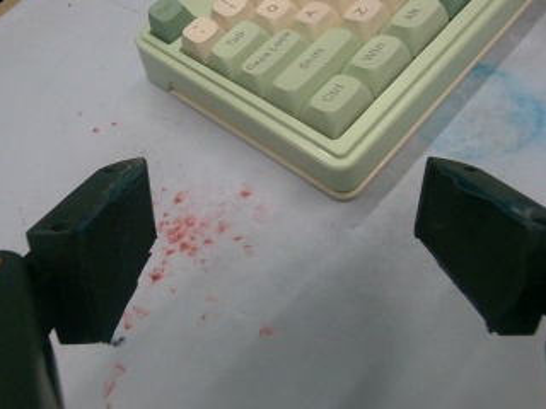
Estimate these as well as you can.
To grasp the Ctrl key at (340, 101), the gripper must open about 22 millimetres.
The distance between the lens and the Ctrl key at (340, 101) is 130 millimetres.
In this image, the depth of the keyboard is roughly 140 millimetres.
